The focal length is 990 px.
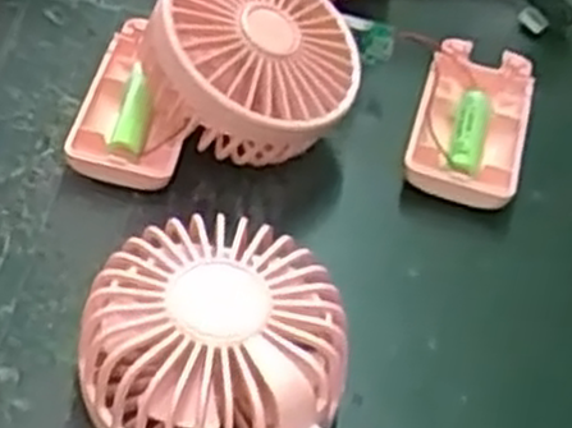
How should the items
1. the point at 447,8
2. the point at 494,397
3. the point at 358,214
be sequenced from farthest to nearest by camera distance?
the point at 447,8, the point at 358,214, the point at 494,397

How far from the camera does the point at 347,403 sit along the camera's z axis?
0.356m

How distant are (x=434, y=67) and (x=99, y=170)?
0.163 m

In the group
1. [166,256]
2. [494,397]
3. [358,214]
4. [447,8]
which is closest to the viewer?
[166,256]

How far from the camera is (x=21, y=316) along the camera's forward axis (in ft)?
1.172

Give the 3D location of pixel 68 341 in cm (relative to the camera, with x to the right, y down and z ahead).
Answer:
(-7.7, 4.6, 34.9)

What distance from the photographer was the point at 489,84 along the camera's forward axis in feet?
1.525

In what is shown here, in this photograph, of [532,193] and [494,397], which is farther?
[532,193]

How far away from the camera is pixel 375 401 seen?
13.99 inches

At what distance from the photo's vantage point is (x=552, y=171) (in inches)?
17.27

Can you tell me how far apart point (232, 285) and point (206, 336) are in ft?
0.072

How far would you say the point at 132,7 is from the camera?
47.1cm

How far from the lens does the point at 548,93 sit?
468 millimetres

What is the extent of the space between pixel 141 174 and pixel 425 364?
0.431ft

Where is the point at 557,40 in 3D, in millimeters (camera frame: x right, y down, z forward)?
(136, -89, 515)

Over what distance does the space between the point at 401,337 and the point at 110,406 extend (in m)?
0.113

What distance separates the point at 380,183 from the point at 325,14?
0.076 m

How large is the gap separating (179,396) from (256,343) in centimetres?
2.9

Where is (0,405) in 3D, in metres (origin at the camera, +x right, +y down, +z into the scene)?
(-0.097, 0.065, 0.332)

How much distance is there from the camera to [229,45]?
15.38 inches

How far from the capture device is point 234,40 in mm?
391

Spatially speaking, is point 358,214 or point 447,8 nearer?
point 358,214

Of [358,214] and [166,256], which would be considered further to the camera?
[358,214]
